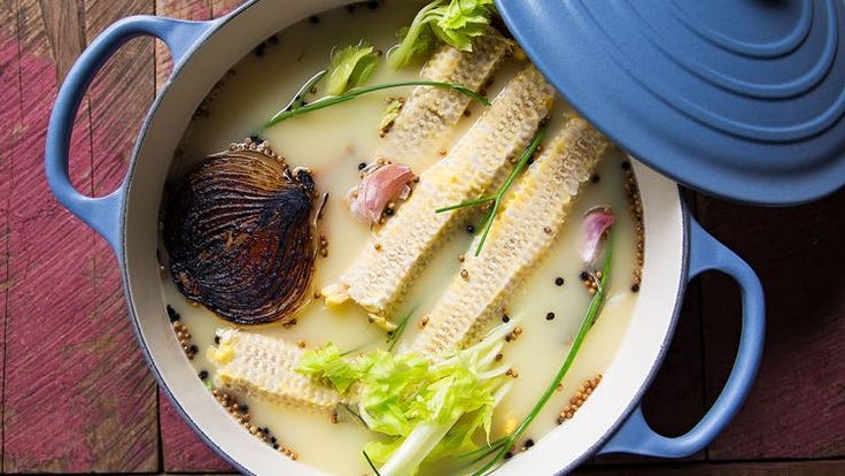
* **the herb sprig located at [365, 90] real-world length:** 11 centimeters.
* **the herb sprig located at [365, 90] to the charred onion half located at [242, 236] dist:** 10 centimeters.
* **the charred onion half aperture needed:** 7 centimeters.
